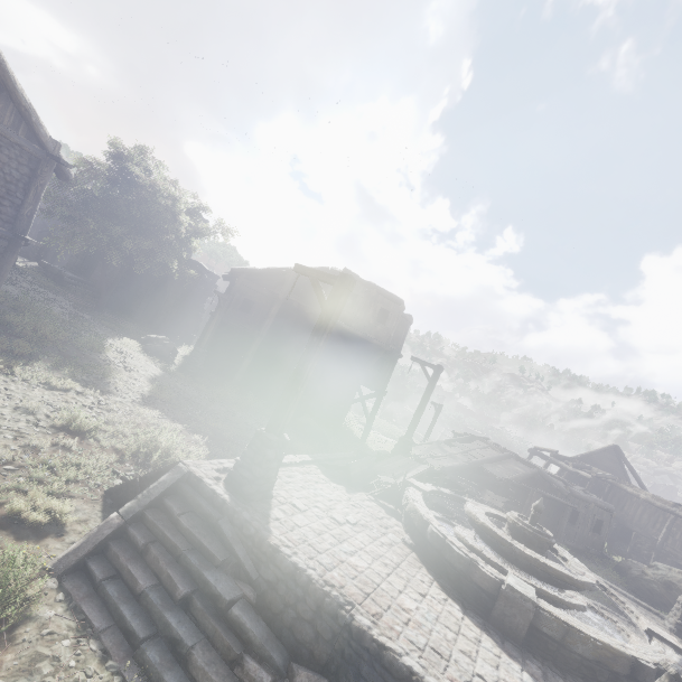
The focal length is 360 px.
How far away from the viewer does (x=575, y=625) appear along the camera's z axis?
6.26 metres

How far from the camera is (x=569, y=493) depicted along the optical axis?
2223 centimetres

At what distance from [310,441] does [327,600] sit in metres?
14.0

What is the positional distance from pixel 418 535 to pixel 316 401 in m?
15.4

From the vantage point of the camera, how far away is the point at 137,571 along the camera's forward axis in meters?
5.48

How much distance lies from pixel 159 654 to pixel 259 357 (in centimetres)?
2241

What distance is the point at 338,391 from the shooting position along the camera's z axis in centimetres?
2378

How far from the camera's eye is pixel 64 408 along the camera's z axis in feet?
33.9

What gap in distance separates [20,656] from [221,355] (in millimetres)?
22225

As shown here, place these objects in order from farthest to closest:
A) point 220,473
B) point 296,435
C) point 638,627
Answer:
point 296,435 > point 638,627 > point 220,473

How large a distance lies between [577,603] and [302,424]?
13778 millimetres

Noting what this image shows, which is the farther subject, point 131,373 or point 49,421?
point 131,373

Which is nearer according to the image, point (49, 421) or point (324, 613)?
point (324, 613)

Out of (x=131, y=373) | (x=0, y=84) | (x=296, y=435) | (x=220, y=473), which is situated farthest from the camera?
(x=296, y=435)

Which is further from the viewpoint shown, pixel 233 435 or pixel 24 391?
pixel 233 435

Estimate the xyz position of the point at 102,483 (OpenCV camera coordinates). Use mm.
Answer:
(-5255, 3131, 7936)

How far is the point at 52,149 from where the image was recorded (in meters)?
12.0

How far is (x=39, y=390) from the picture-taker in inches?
424

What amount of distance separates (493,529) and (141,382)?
46.7ft

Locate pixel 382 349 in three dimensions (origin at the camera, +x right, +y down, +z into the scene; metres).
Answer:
(2.58, 0.56, 22.49)

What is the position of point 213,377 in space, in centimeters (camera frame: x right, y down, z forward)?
(-803, 232, 2254)

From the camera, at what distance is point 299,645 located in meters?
5.13

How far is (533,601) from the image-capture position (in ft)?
20.8
